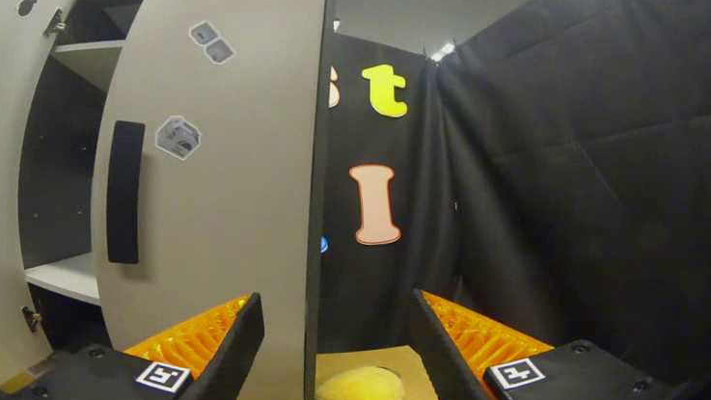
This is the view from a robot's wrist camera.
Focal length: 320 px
Operator: which is nearer, the spot at pixel (479, 7) or the yellow coaster located at (361, 392)
Robot: yellow coaster located at (361, 392)
Operator: Give the depth of the spot at pixel (223, 160) relative to the camera. (Unit: cm)
Robot: 32.6
Operator: Measure how much further back the spot at pixel (77, 215) is relative to the spot at pixel (285, 295). (Unit: cm)
Robot: 12.3
Operator: Which would the camera see as farther away: the spot at pixel (287, 280) or the spot at pixel (457, 31)?
Robot: spot at pixel (457, 31)
Operator: Find the distance between the spot at pixel (221, 49) and the camera. (Unit: cm)
Robot: 31.8
